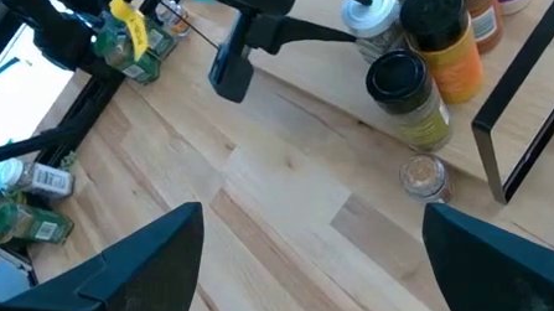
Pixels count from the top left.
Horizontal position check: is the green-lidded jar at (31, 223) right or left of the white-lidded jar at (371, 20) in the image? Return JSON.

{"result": "left"}

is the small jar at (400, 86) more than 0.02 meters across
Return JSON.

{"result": true}

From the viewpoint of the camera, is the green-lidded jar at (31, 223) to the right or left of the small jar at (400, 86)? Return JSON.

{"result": "left"}

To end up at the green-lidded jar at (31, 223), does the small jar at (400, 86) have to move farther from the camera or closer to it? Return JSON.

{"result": "farther"}

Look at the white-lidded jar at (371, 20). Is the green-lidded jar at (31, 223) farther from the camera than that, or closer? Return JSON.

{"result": "farther"}

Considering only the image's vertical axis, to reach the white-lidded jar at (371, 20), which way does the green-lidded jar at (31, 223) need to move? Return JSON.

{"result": "up"}

